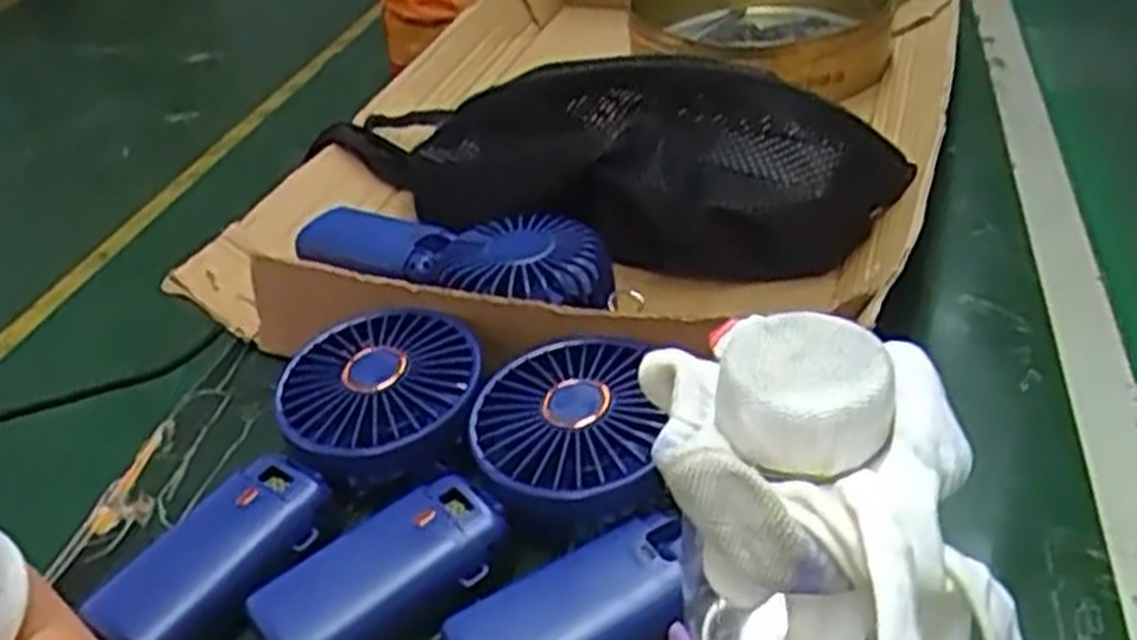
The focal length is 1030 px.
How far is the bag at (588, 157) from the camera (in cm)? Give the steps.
Opposite edges: (330, 125), (869, 234)
Actual span ~ 29.6 cm
Apparent span = sqrt((869 - 330)**2 + (234 - 125)**2) = 550 px
Depth = focal length * actual span / apparent span = 1030 * 29.6 / 550 = 55.4 cm
